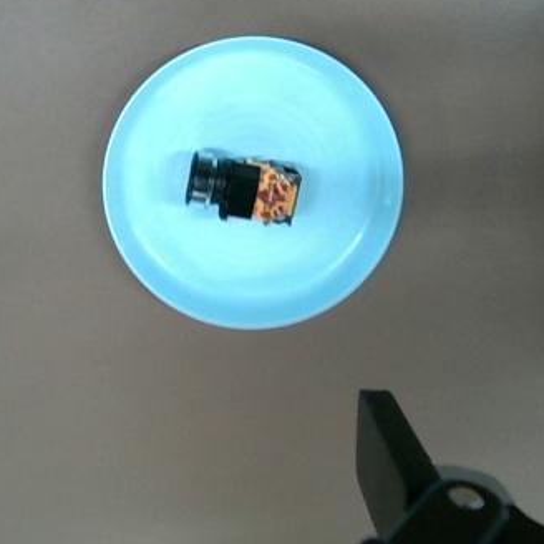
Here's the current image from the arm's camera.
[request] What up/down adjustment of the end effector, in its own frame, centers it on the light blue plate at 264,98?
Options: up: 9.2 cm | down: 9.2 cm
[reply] up: 9.2 cm
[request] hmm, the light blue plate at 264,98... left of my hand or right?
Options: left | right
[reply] right
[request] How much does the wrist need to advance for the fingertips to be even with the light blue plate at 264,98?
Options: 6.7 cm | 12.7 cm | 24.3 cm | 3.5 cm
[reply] 24.3 cm
